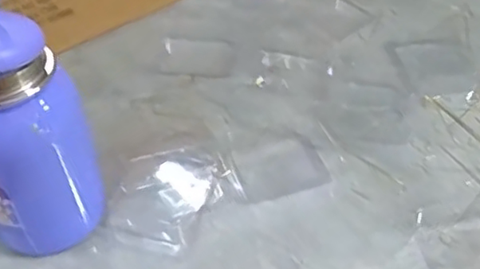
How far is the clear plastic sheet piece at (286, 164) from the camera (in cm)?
45.0
